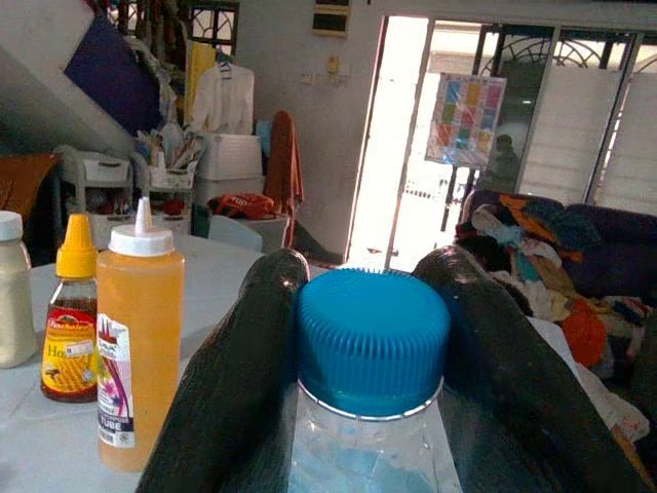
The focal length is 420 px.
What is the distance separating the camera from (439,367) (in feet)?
0.232

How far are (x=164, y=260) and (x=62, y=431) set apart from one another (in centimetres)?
17.4

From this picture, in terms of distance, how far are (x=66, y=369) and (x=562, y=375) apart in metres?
0.369

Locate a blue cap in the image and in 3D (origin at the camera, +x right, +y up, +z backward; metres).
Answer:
(372,338), at (0.007, -0.016, -0.066)

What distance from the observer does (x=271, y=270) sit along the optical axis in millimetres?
82

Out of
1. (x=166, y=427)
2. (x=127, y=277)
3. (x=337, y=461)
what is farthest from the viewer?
(x=127, y=277)

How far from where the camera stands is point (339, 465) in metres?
0.081

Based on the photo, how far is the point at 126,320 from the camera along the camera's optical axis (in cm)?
24.7

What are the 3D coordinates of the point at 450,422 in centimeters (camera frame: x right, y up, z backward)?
(2.3, -3.4, -7.7)

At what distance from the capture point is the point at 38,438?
0.302m

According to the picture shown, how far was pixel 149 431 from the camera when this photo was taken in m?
0.269

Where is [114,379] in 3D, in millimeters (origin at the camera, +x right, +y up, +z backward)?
(-131, -86, -257)

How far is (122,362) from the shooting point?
25.3 centimetres

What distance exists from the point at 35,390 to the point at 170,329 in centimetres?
18.7

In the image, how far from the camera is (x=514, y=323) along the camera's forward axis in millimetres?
68

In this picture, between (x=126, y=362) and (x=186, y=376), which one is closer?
(x=186, y=376)

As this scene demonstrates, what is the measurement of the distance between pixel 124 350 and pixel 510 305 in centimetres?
24.3

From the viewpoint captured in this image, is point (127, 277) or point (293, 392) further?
point (127, 277)
